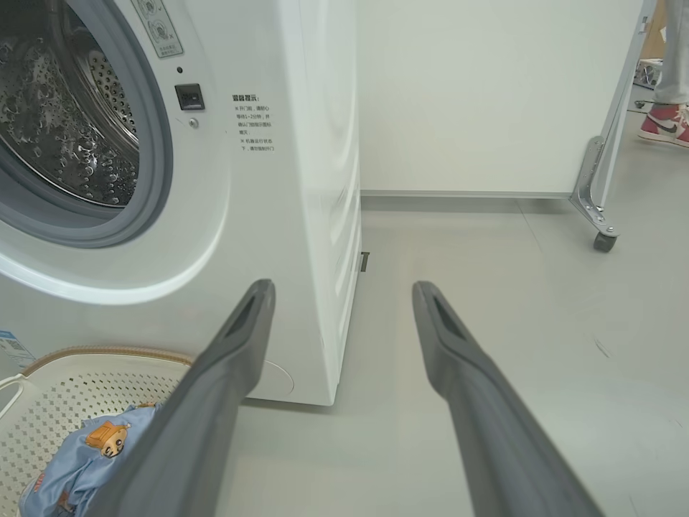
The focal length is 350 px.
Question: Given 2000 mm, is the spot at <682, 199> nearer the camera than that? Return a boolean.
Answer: True

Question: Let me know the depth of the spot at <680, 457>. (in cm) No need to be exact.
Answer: ~45 cm

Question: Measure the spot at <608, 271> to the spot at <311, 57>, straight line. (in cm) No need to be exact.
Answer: ~80 cm

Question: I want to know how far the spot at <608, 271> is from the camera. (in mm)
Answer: ~793 mm

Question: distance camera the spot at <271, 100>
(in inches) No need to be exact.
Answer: ~11 in

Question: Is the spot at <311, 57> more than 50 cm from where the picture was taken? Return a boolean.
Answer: False

